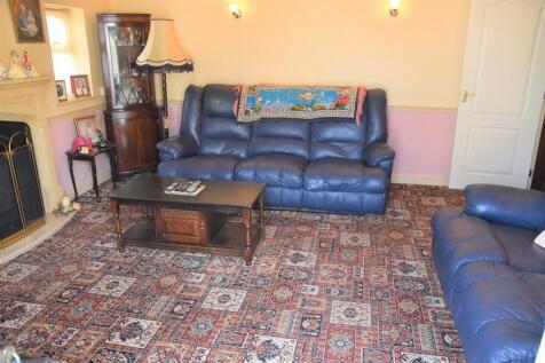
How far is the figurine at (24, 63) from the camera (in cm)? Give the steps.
Edges: (7, 74), (38, 74)
Physical size ≈ 23.7 cm
Apparent size = 38 − 7 = 31 px
Focal length ≈ 410 px
Depth = focal length × physical size ÷ apparent size = 410 × 23.7 ÷ 31 = 313.5 cm
